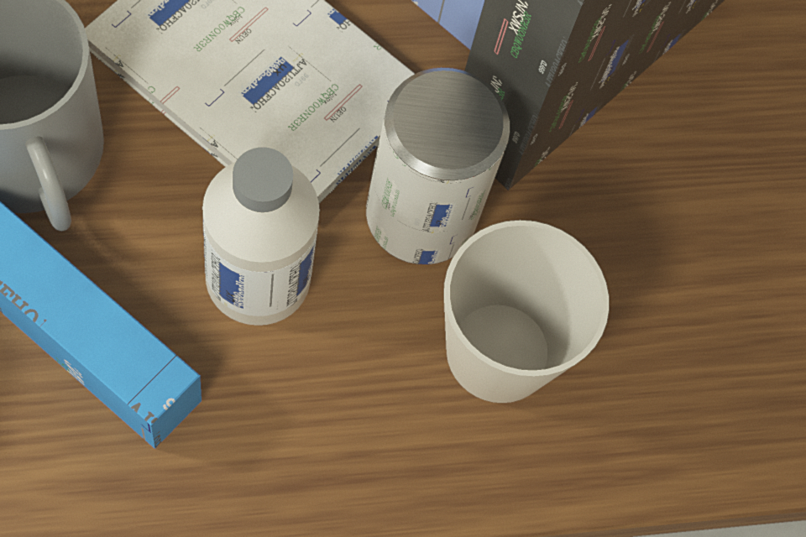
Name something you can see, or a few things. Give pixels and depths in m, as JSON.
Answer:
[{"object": "cup", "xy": [520, 309], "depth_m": 0.871}, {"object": "bottle", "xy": [259, 237], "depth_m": 0.762}]

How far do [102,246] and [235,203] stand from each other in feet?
0.463

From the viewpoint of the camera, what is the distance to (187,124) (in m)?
0.885

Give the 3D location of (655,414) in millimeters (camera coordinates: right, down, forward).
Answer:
(145, 84, 861)

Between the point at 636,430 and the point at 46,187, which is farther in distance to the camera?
the point at 636,430

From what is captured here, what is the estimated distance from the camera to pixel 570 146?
36.30 inches

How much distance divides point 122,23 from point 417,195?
23.5 centimetres

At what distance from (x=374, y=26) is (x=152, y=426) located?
0.303 m

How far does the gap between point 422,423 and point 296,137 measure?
18.6cm

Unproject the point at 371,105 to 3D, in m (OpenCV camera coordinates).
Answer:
(-0.019, -0.098, 0.902)

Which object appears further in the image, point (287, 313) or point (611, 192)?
point (611, 192)

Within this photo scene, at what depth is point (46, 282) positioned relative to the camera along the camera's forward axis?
2.637 ft

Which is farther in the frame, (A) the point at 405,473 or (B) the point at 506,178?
(B) the point at 506,178

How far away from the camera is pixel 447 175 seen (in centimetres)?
77.2

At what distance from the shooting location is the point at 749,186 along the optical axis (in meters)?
0.925

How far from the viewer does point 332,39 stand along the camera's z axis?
0.917m

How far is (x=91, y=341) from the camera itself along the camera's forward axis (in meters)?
0.794

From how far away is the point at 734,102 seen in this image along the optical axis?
94.7 cm
